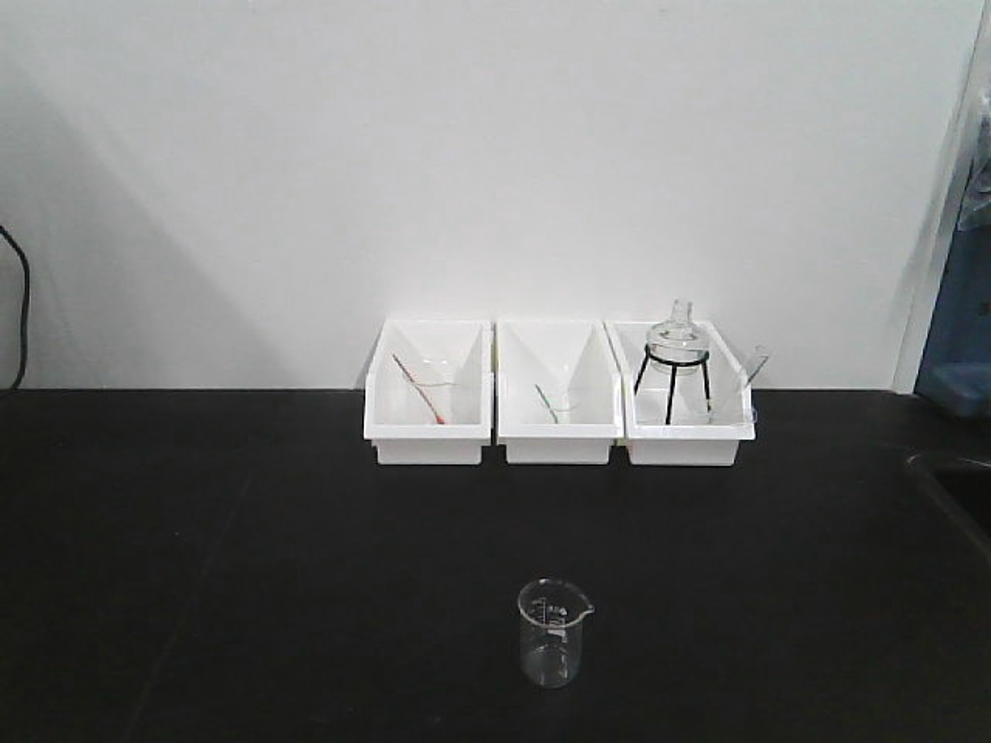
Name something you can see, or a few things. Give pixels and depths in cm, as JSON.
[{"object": "small glass beaker in bin", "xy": [435, 373], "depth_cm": 111.4}, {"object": "black wire tripod stand", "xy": [702, 361], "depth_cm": 104.5}, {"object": "blue equipment at right", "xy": [954, 372], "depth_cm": 109.3}, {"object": "round glass flask", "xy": [678, 347], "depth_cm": 96.7}, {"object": "red-tipped glass rod", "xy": [437, 415], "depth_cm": 106.3}, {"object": "black cable at left", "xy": [3, 231], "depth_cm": 103.4}]
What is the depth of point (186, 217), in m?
1.052
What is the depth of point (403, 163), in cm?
101.9
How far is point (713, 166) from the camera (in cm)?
102.7
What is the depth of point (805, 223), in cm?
105.8
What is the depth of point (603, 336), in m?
1.076
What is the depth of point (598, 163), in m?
1.017
